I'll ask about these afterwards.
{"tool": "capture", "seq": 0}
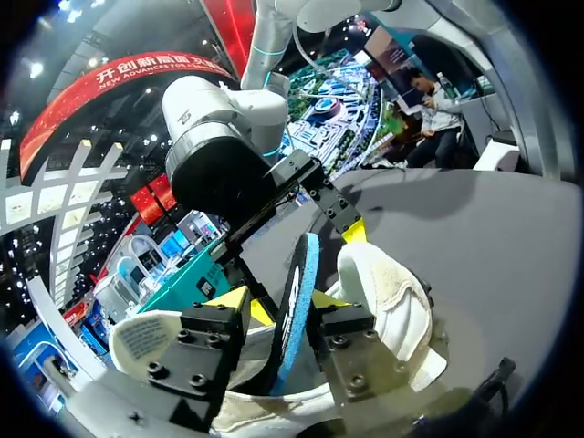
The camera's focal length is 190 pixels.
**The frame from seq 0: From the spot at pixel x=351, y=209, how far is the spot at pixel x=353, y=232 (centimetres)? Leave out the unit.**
1.7

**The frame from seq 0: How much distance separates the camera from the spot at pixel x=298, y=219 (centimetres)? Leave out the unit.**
73.3

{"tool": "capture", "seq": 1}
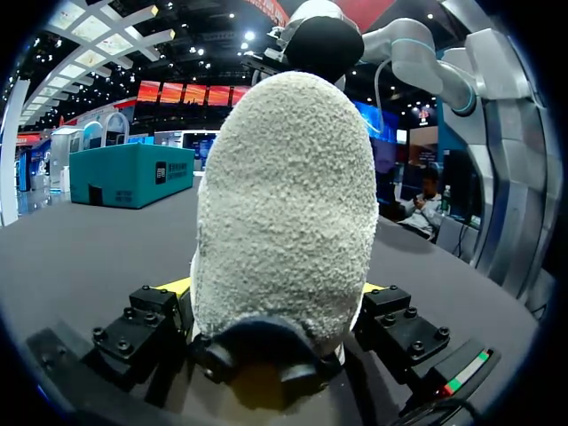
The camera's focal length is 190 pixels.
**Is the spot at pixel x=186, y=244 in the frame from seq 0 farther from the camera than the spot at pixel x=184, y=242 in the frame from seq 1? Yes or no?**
yes

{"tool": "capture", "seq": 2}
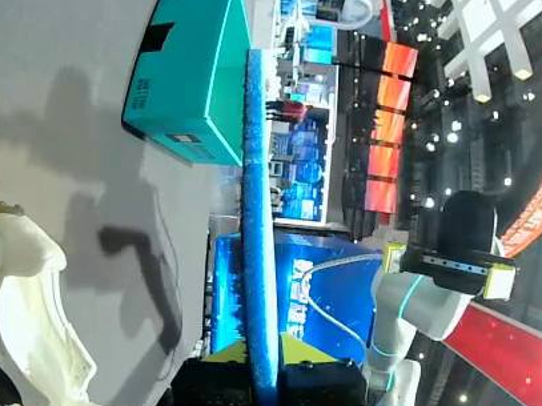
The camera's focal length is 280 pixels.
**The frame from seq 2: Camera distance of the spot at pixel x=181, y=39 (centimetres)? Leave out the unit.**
38.2

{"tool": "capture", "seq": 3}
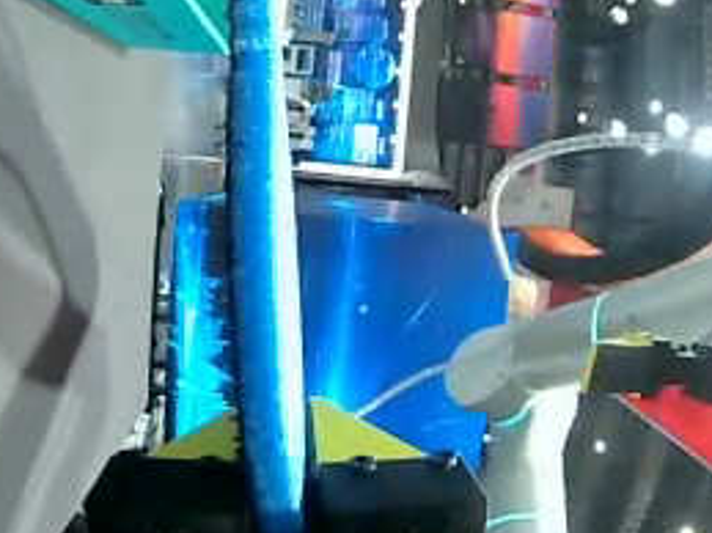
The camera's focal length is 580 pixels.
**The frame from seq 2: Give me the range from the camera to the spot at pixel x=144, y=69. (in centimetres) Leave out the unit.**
38.3

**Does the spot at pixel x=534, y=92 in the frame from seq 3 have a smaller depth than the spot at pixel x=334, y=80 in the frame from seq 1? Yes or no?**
no

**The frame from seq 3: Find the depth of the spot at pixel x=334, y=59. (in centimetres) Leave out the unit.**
679.3

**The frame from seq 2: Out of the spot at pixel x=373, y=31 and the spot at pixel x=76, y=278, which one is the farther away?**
spot at pixel x=373, y=31

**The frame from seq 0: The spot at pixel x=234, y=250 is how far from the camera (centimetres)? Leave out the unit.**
18.1

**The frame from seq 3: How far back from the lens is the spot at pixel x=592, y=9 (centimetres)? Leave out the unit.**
635.7

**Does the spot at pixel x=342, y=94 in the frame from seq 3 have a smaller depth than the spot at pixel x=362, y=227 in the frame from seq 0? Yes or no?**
no

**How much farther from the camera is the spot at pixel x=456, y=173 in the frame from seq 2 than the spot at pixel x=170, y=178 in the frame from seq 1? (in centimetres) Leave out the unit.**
470.4

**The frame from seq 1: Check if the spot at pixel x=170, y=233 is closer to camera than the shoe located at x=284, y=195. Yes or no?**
no

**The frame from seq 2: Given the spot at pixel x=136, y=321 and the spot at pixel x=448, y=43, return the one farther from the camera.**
spot at pixel x=448, y=43

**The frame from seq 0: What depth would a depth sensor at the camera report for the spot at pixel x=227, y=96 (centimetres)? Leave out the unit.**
23.4

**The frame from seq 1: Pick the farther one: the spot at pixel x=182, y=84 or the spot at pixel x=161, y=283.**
spot at pixel x=182, y=84

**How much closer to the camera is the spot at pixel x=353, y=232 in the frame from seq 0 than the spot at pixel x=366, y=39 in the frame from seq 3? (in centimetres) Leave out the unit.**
657.3

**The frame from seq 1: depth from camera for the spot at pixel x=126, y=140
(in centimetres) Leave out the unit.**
423.0

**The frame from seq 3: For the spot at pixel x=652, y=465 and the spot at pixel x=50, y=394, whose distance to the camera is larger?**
spot at pixel x=652, y=465

